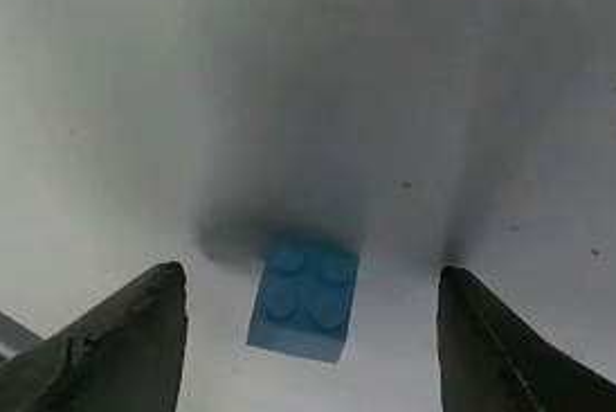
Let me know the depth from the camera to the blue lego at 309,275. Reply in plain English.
From where the picture was taken, the blue lego at 309,275 is about 14.8 cm away.
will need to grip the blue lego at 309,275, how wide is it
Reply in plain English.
The blue lego at 309,275 measures 1.6 cm across.
